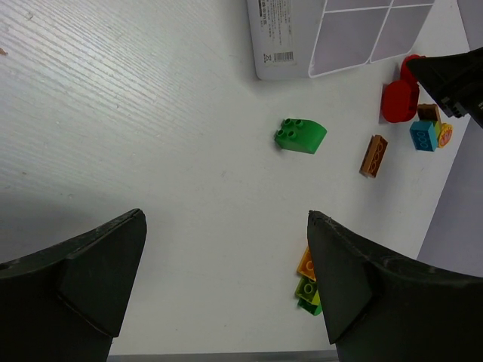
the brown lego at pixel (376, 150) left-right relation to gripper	Right
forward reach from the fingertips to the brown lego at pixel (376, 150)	26.1 cm
